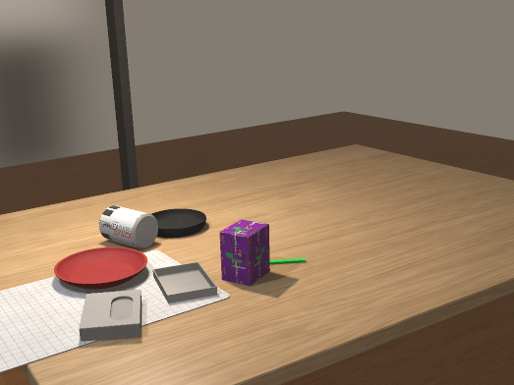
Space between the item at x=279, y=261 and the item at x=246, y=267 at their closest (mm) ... 13mm
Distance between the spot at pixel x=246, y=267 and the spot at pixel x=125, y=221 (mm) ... 308mm
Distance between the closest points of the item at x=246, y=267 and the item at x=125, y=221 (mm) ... 215mm
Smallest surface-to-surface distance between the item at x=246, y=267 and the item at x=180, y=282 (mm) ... 27mm
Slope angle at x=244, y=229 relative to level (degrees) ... 0°
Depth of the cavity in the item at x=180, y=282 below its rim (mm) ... 14mm
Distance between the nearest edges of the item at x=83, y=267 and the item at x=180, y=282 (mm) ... 14mm
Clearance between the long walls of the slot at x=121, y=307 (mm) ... 35mm
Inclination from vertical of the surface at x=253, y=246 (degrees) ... 0°
